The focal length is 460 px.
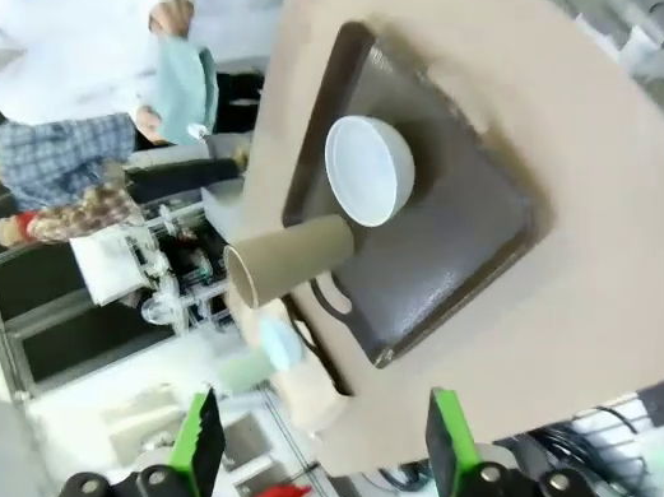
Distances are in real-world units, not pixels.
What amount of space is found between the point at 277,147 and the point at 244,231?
0.998 ft

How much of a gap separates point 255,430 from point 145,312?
1.786 metres

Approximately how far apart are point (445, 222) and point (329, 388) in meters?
0.497

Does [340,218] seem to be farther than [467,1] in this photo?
Yes

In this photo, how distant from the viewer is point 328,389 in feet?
2.848

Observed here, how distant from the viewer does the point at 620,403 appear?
0.502 meters

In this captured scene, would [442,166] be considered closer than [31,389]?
Yes

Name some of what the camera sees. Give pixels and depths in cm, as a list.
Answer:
- white bowl (367, 170): 50.9 cm
- dark tray (463, 250): 46.2 cm
- tan cup (286, 258): 55.8 cm

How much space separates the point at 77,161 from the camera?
6.476 feet

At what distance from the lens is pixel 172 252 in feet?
10.903

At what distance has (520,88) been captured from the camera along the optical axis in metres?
0.342

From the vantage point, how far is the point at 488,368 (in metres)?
0.495

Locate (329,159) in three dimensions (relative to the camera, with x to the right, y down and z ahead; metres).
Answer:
(-0.002, -0.098, 0.507)

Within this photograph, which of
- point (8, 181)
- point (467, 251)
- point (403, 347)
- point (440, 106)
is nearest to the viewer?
point (440, 106)

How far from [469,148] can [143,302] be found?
13.631ft

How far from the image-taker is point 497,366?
482 mm

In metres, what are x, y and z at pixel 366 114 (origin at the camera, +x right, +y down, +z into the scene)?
(0.039, -0.152, 0.509)

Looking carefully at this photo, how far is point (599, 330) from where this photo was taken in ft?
1.160
